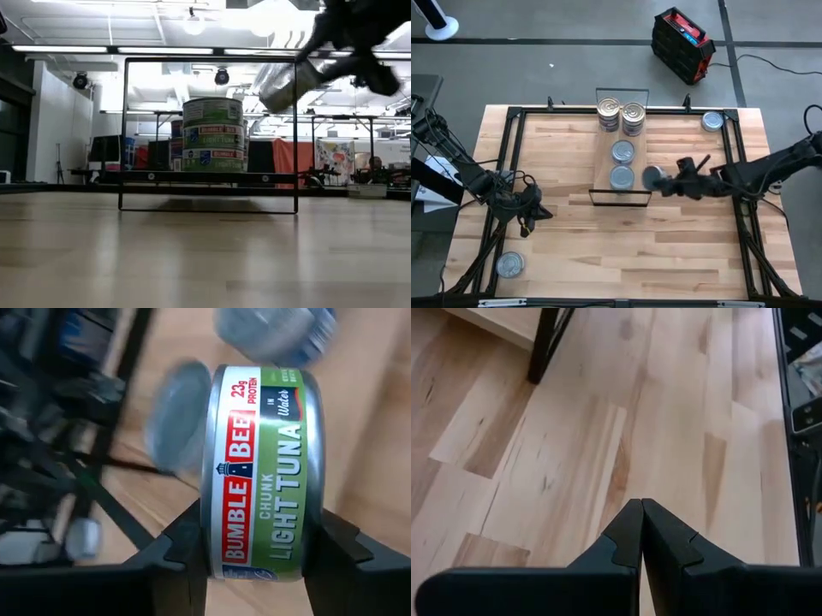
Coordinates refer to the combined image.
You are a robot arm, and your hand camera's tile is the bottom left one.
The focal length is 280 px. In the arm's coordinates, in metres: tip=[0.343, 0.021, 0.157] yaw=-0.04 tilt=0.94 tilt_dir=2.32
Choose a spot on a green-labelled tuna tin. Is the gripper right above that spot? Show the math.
Green-labelled tuna tin: pixel (264, 470)
Spot straight below the gripper: (386, 522)
Error right in the image ≈ 0.024 m (measured parallel to the ground, though from here the point appears left of the landing spot)
Error up in the image ≈ 0.007 m
Image right, in the arm's axes = (cos(yaw), sin(yaw)) = (cos(-0.04), sin(-0.04)) = (0.999, -0.040)
Image up, in the arm's axes = (-sin(yaw), cos(yaw)) = (0.040, 0.999)
Move = error right × image right + error up × image up = 0.024 × (0.999, -0.040) + 0.007 × (0.040, 0.999) = (0.024, 0.006) m
Target = tip + move = (0.343, 0.021) + (0.024, 0.006) = (0.367, 0.027) m
Length of the move = √(0.024² + 0.006²) = 0.025 m
Lined up (within 0.02 m)? 0.025 ≥ 0.02, so no
